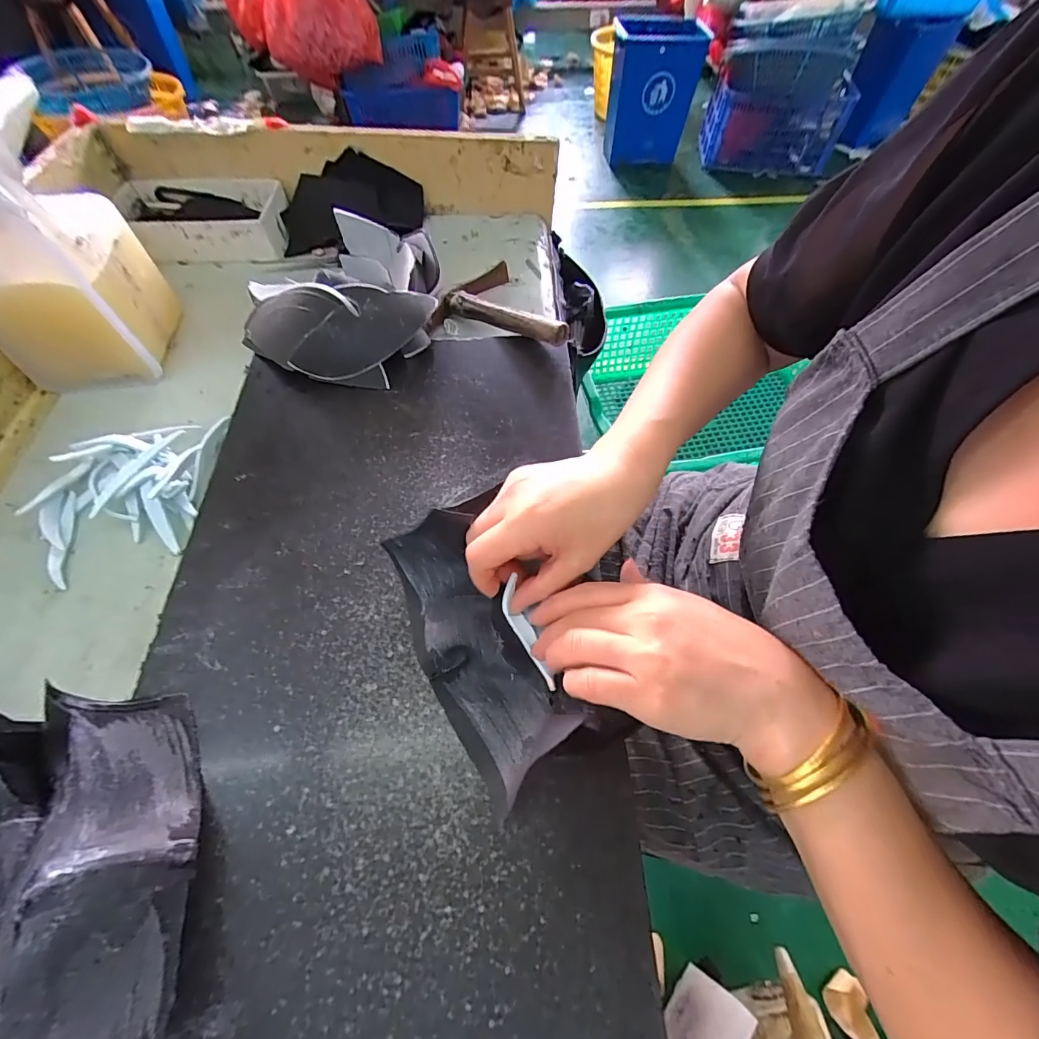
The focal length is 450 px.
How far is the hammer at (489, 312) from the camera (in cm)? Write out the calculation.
Edge pixels: (427, 322), (569, 337)
Real span across the view ≈ 14.7 cm
Span in the image = √((569 − 427)² + (337 − 322)²) = 143 px
Distance from the camera = focal length × real span / span in the image = 450 × 14.7 / 143 = 46.3 cm
